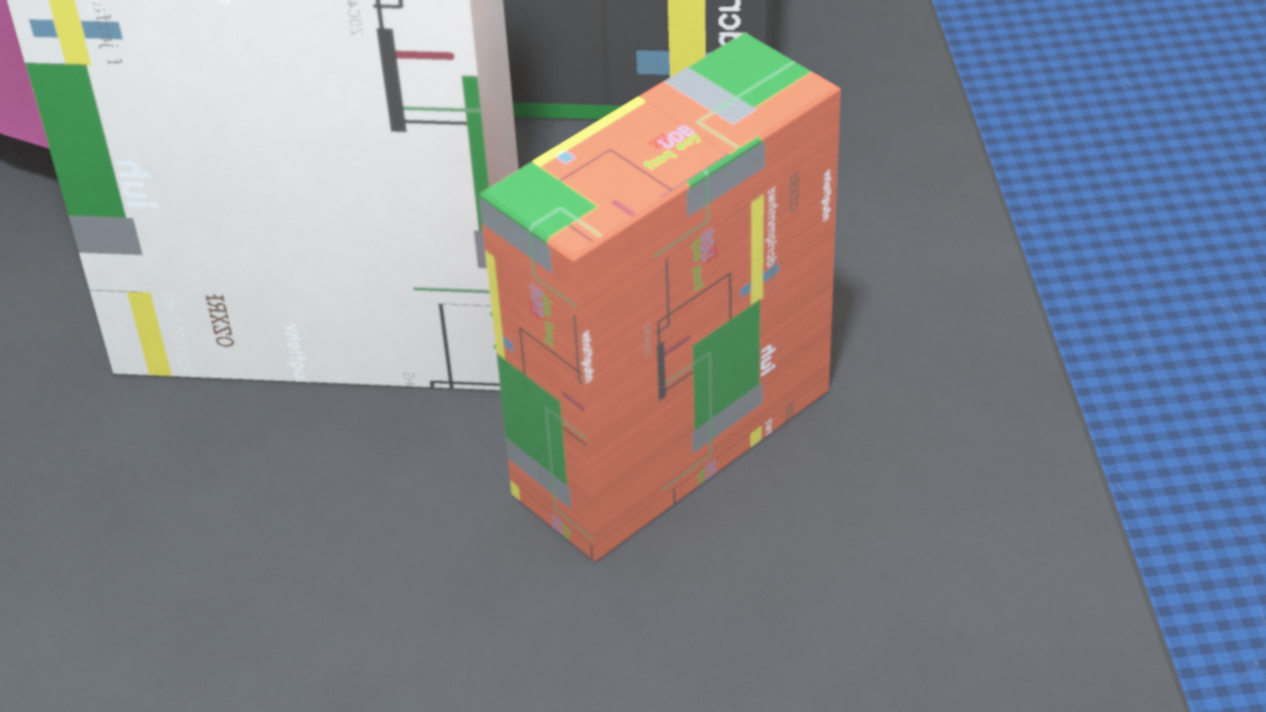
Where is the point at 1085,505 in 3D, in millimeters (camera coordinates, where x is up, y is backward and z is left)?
(-33, -486, -100)

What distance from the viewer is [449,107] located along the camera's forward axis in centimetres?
45.8

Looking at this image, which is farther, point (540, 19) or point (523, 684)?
point (540, 19)

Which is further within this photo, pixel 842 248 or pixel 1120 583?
pixel 842 248

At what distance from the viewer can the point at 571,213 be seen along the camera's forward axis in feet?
1.395

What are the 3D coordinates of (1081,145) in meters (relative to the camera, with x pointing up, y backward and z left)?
(0.164, -1.709, -0.349)

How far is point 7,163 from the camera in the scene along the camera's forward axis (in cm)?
58.5

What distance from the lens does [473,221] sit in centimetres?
48.1

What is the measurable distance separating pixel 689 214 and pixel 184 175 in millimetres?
118

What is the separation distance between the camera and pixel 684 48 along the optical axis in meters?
0.569

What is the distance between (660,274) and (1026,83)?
54.23 inches

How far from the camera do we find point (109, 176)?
481 mm

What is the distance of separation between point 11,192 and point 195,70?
13.9 centimetres

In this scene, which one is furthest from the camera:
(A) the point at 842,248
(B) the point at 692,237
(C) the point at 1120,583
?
(A) the point at 842,248

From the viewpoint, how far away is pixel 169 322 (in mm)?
512

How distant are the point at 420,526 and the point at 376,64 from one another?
0.105 meters

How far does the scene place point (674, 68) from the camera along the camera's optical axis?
574mm
